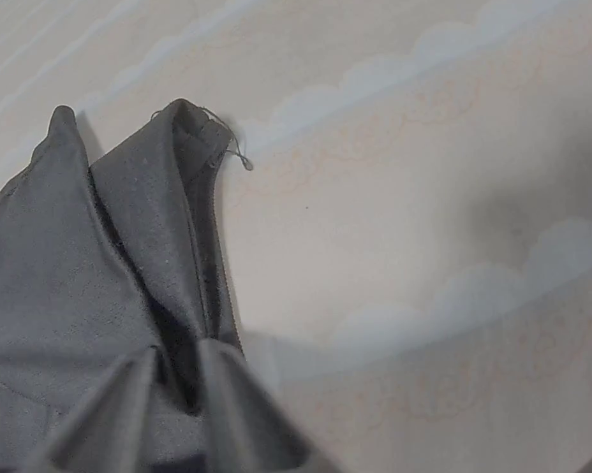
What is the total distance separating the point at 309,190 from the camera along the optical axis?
0.360 ft

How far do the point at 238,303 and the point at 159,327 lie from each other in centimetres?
3.8

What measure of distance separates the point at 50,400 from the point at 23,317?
4.8cm

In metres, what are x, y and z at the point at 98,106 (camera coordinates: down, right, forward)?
(-0.071, -0.106, 0.150)

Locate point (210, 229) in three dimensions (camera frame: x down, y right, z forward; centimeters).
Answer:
(-0.2, -3.0, 11.6)

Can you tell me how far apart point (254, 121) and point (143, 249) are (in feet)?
0.224

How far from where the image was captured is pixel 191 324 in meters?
0.118

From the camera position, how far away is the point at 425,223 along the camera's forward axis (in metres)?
0.099

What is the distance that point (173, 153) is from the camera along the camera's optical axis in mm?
121

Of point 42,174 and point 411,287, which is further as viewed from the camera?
point 42,174

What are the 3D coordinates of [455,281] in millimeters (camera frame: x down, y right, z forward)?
(13, 43, 93)

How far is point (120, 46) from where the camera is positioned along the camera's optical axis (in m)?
0.158

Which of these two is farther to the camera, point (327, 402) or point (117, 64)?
point (117, 64)

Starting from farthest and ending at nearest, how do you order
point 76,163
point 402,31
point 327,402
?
1. point 76,163
2. point 402,31
3. point 327,402

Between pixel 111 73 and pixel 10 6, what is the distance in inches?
16.68

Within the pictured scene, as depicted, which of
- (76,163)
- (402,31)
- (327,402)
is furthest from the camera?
(76,163)

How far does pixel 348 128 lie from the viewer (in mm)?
111

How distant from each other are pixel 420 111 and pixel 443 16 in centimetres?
4.3

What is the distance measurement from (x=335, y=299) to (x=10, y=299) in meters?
0.177

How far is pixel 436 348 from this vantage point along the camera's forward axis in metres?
0.089

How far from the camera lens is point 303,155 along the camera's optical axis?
0.371 ft

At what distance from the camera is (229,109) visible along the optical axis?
12.5 centimetres

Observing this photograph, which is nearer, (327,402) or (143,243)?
(327,402)
